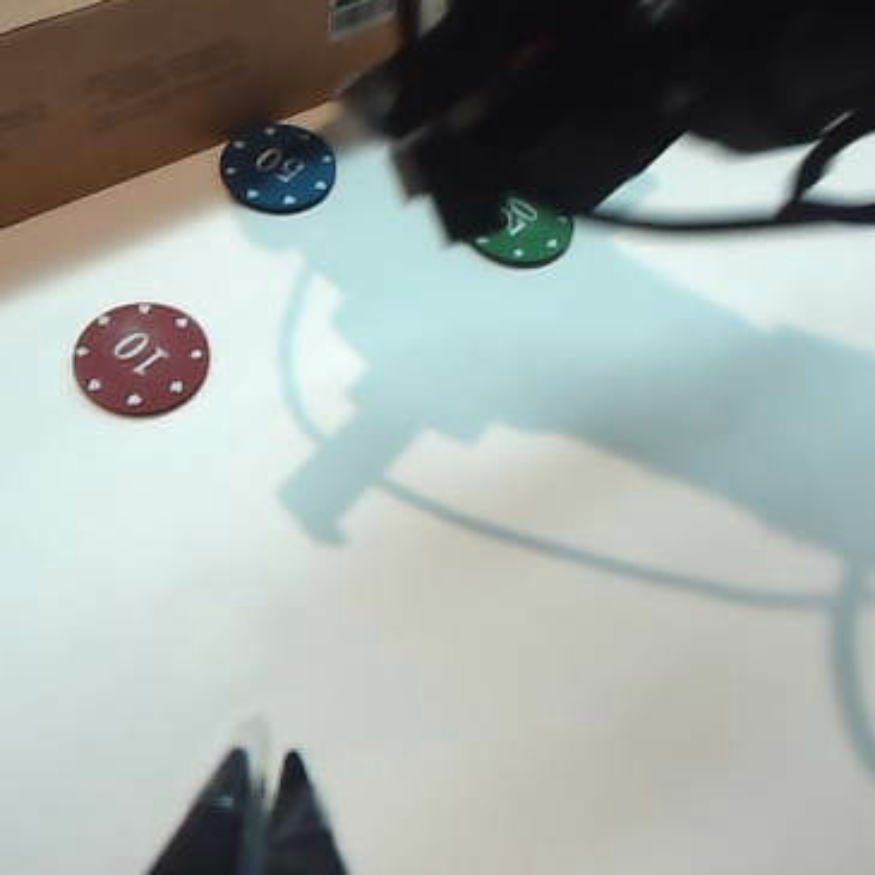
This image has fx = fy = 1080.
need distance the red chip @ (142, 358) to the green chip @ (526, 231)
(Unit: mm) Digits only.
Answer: 129
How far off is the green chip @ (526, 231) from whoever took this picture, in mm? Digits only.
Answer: 350
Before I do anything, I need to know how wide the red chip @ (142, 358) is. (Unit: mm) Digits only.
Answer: 38
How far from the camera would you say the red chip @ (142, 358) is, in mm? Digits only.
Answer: 310
